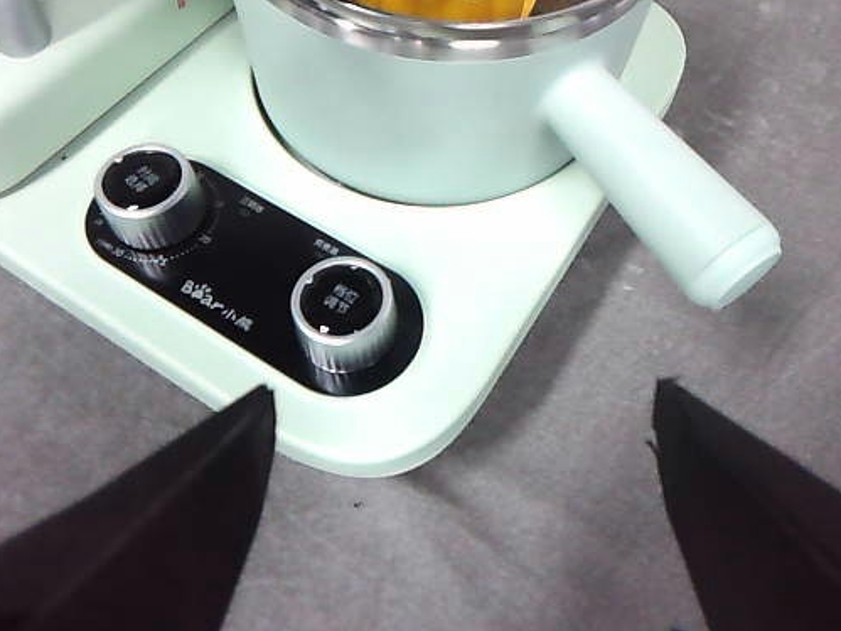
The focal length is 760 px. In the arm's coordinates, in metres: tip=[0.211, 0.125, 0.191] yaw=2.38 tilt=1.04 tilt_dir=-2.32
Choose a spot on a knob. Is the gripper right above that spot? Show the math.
Knob: at (150, 198)
Spot straight below the gripper: (472, 629)
Error right in the picture ≈ -0.109 m
Error up in the picture ≈ 0.116 m
Picture right, in the arm's axes = (cos(yaw), sin(yaw)) = (cos(2.38), sin(2.38)) = (-0.724, 0.690)
Picture up, in the arm's axes = (-sin(yaw), cos(yaw)) = (-0.690, -0.724)
Move = error right × picture right + error up × picture up = -0.109 × (-0.724, 0.690) + 0.116 × (-0.690, -0.724) = (-0.001, -0.159) m
Target = tip + move = (0.211, 0.125) + (-0.001, -0.159) = (0.210, -0.034) m
Distance to move = √((-0.001)² + (-0.159)²) = 0.159 m
Lined up (within 0.02 m)? 0.159 ≥ 0.02, so no
